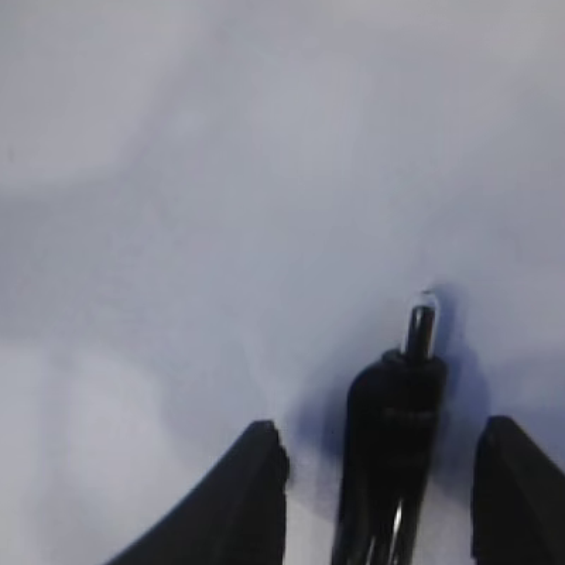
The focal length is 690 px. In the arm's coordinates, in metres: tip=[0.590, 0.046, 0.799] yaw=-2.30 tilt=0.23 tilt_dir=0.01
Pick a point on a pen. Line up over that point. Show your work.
Pen: at (391, 510)
Going straight down, the gripper lands at: (374, 438)
Error right in the picture ≈ 0.004 m
Error up in the picture ≈ -0.009 m
Picture right, in the arm's axes = (cos(yaw), sin(yaw)) = (cos(-2.30), sin(-2.30)) = (-0.666, -0.746)
Picture up, in the arm's axes = (-sin(yaw), cos(yaw)) = (0.746, -0.666)
Move = error right × picture right + error up × picture up = 0.004 × (-0.666, -0.746) + (-0.009) × (0.746, -0.666) = (-0.009, 0.003) m
Target = tip + move = (0.590, 0.046) + (-0.009, 0.003) = (0.581, 0.049) m
Length of the move = √((-0.009)² + 0.003²) = 0.009 m
Lined up to begin with (within 0.02 m)? 0.009 < 0.02, so yes
